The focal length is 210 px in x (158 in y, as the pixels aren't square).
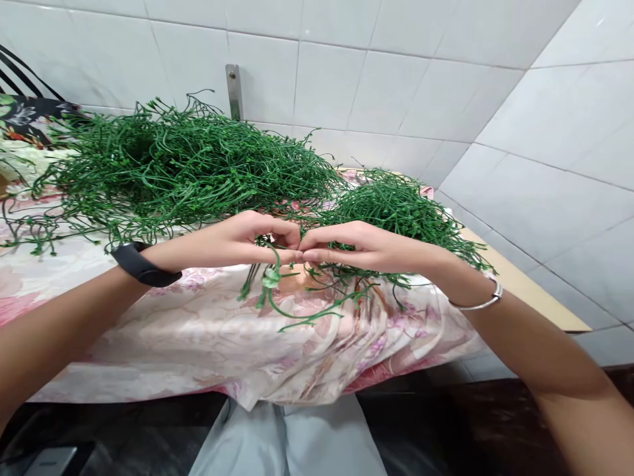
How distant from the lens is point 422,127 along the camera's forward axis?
602mm

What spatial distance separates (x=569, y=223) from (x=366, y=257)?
0.52m

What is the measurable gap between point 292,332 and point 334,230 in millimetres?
137

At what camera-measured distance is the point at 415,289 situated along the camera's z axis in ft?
0.84

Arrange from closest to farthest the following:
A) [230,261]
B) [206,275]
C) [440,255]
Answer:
[230,261], [440,255], [206,275]

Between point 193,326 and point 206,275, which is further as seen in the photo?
point 206,275

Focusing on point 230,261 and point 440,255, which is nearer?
point 230,261

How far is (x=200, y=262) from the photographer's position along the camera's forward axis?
0.519 ft

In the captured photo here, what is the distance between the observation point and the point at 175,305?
0.20 meters

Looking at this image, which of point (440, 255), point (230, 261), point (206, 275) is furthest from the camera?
point (206, 275)

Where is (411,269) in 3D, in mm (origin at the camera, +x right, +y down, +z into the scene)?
(77, 35, 175)

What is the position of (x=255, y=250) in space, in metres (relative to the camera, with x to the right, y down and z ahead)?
(-0.048, 0.012, 0.161)

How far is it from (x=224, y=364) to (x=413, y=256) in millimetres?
267

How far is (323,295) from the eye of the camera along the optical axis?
23.1 centimetres

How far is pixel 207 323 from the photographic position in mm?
195

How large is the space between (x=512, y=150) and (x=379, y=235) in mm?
634

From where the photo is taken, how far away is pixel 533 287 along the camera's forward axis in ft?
1.00

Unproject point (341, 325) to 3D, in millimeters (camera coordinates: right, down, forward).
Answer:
(24, 115, 210)

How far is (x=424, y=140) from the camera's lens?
633 millimetres

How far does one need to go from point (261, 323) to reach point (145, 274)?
116mm

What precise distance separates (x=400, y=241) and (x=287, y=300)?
0.458 feet

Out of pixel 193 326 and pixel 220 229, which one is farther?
pixel 193 326

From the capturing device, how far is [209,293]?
218 mm
